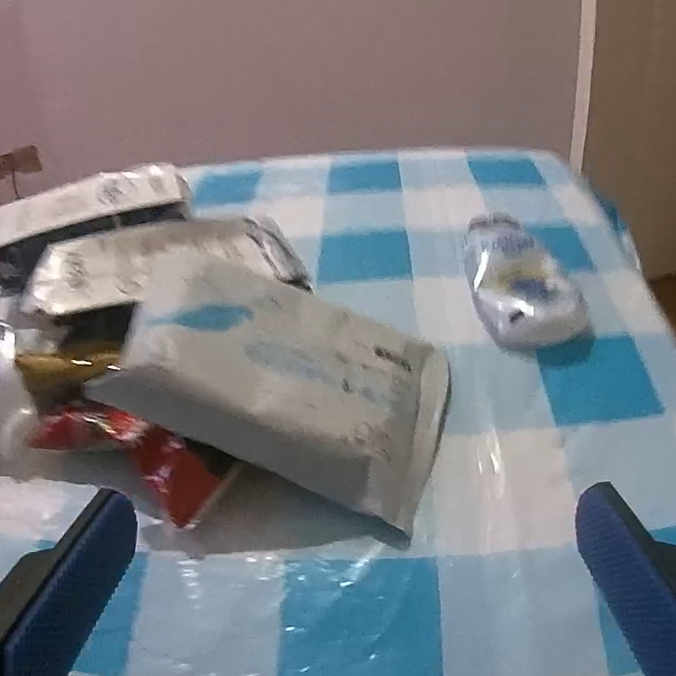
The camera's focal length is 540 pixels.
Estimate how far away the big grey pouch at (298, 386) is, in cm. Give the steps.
True size ≈ 13.4 cm
Edge pixels: (135, 315), (436, 447)
Apparent size = √((436 − 135)² + (447 − 315)²) = 329 px
Depth = focal length × true size / apparent size = 540 × 13.4 / 329 = 22.0 cm
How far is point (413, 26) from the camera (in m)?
1.157
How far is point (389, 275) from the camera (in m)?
0.311
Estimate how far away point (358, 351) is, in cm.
22.6
